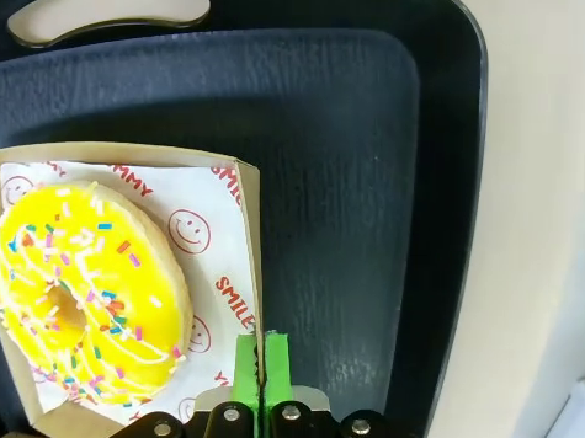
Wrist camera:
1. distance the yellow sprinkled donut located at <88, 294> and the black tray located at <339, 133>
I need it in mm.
117 mm
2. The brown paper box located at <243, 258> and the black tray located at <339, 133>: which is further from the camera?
the black tray
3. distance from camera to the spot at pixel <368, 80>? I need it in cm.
17.6 cm
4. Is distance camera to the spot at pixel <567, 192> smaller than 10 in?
yes
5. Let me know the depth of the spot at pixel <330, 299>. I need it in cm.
21.0 cm
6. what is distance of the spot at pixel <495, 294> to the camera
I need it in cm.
21.7 cm
